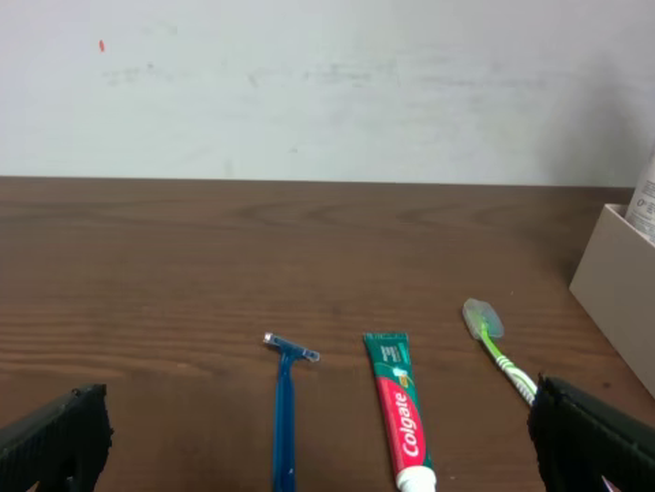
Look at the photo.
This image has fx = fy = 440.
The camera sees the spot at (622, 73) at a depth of 0.581 meters.
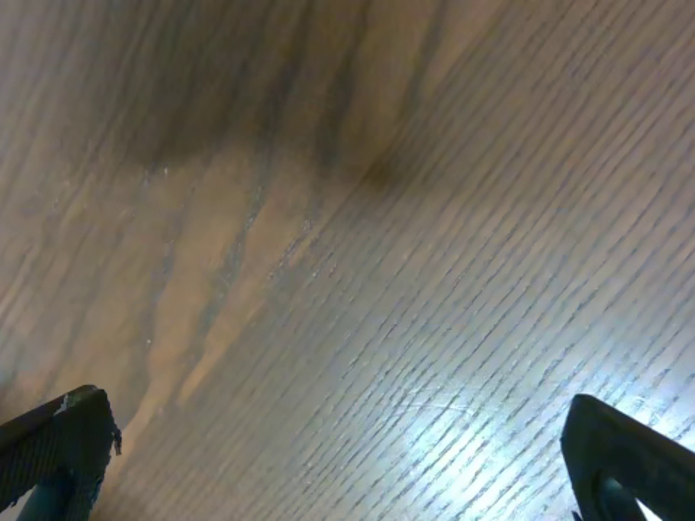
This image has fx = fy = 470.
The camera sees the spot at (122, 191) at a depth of 0.181 meters.
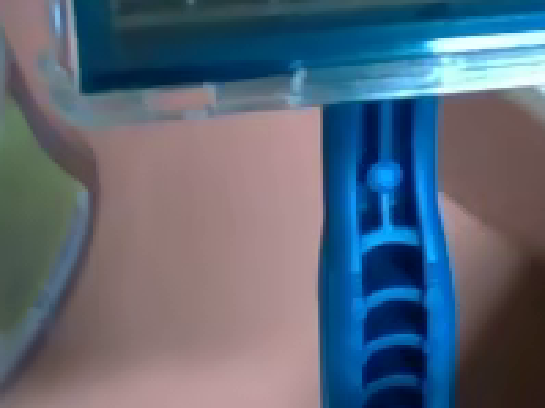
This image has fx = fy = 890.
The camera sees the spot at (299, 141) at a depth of 0.243 meters.
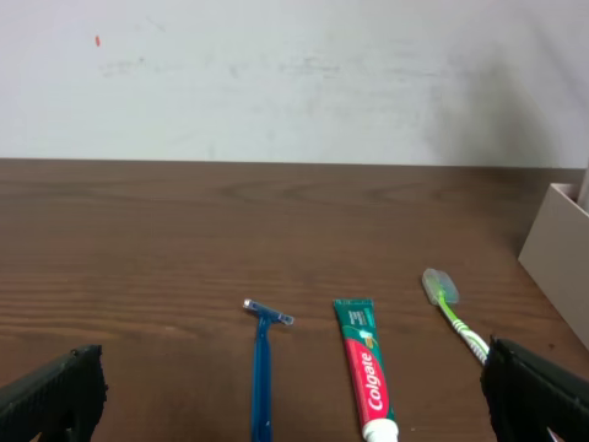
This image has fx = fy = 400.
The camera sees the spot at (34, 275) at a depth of 0.368 meters.
